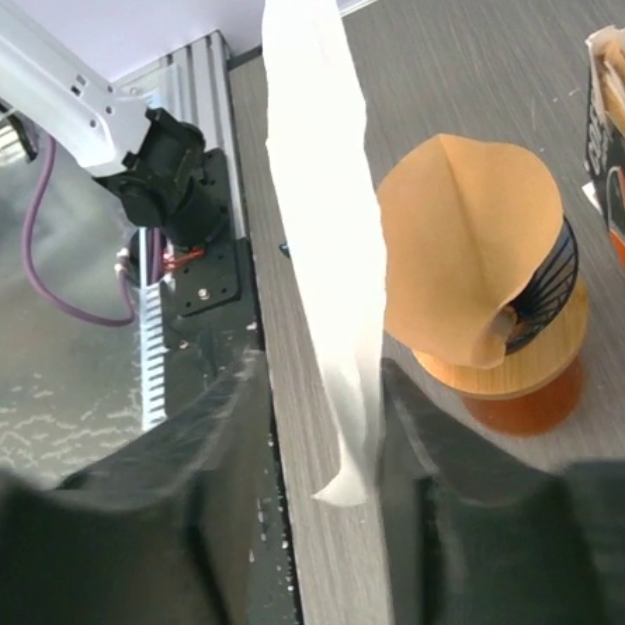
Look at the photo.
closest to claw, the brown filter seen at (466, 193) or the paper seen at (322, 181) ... The paper
